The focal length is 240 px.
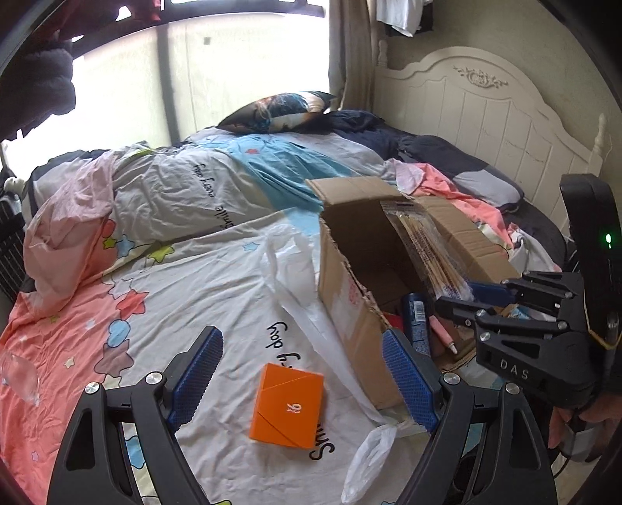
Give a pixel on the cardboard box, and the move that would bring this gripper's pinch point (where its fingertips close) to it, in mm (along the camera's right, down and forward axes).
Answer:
[350,295], offset (52, -3, 121)

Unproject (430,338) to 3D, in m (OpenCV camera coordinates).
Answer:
(0.182, 0.103, 0.295)

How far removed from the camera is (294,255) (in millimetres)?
396

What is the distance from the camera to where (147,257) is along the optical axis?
471mm

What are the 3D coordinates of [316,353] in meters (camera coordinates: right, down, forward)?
(0.020, 0.126, 0.331)

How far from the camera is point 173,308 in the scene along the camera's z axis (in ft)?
1.261

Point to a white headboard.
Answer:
[486,117]

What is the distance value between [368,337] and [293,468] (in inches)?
7.57

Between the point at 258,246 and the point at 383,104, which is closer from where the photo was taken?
the point at 258,246

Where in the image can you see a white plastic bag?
(303,272)

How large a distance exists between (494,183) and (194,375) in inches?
43.55

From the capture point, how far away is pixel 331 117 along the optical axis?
784 millimetres

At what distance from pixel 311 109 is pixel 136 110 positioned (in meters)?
0.969

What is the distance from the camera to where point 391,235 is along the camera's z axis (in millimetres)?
395

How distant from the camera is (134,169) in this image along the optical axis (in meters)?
0.475

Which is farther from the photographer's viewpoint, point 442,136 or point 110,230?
point 442,136

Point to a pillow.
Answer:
(280,111)

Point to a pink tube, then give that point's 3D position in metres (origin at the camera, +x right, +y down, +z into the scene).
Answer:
(441, 330), at (0.216, 0.100, 0.316)

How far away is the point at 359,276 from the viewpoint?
16.80 inches

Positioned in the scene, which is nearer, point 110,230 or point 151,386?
point 151,386

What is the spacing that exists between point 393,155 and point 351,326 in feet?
2.286

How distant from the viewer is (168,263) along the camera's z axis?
1.532ft

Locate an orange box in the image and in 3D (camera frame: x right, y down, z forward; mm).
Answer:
(290,408), at (-14, 171, 253)
